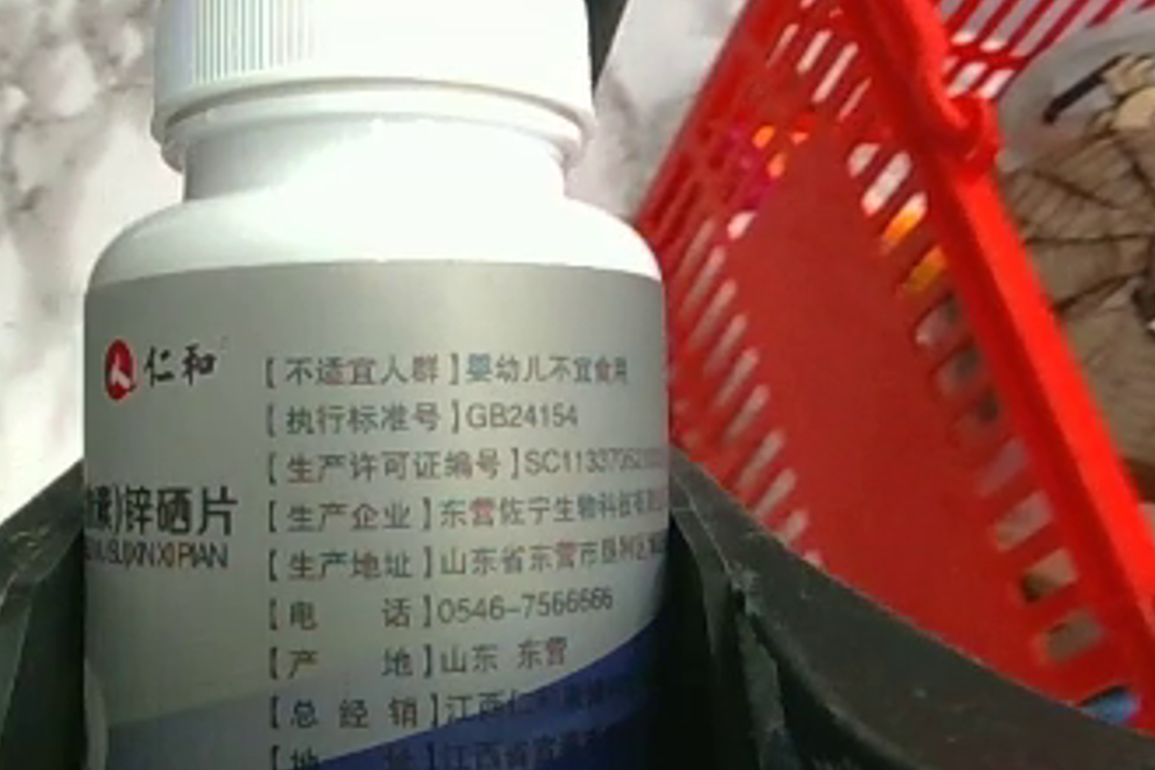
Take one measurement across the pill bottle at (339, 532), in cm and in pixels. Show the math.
Actual size ~ 4.6 cm
Edge pixels: (85, 540), (662, 523)
Size in pixels = sqrt((662 - 85)**2 + (540 - 523)**2) = 577 px
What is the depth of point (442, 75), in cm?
10.6
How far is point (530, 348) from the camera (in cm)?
10.1
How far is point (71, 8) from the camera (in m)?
0.607
